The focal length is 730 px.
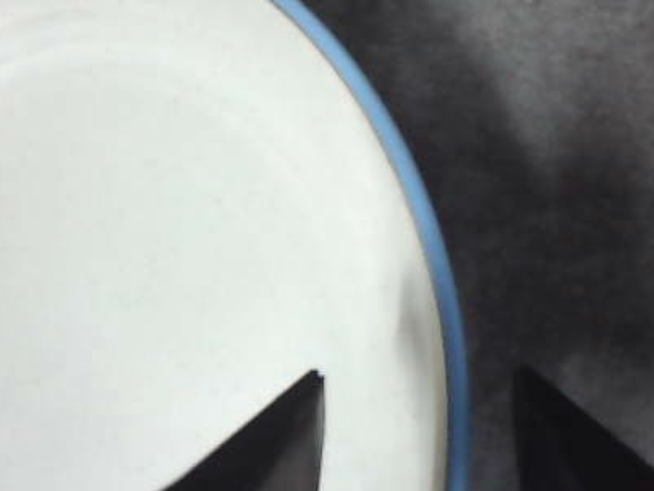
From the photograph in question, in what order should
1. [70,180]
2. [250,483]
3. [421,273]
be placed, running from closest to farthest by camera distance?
1. [250,483]
2. [421,273]
3. [70,180]

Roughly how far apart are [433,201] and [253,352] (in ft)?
0.164

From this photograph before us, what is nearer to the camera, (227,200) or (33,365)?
(227,200)

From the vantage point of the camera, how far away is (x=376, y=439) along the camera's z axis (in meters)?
0.136

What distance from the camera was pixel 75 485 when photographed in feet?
0.599

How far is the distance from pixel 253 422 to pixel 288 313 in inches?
1.96

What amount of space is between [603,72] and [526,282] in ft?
0.139

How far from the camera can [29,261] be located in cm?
19.2

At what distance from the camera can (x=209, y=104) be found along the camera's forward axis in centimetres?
16.2

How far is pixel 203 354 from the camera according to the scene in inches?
6.52

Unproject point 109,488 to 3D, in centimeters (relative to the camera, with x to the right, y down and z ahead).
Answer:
(-4.9, 5.5, 17.8)

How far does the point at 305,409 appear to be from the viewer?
0.355 ft

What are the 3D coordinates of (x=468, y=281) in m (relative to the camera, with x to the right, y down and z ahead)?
(0.028, 0.007, 0.143)

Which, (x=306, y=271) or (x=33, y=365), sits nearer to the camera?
(x=306, y=271)

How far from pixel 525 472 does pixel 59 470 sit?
12.1 cm

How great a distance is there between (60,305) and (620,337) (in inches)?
5.14

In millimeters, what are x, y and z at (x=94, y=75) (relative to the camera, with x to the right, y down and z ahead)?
(-54, -40, 178)

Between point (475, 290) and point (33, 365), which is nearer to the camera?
point (475, 290)

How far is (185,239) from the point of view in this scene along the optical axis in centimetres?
16.8

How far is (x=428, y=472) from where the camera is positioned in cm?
12.4

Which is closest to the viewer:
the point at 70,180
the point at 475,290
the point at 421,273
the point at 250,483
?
the point at 250,483

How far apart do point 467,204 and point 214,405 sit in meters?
0.070

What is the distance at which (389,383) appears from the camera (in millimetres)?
135
